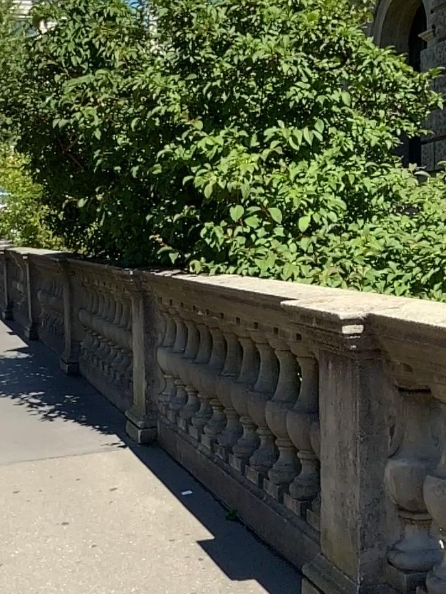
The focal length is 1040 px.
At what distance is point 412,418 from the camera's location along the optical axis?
10.4 feet

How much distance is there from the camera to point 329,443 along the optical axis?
131 inches

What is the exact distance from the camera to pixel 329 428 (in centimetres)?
333

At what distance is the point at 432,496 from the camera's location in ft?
9.36
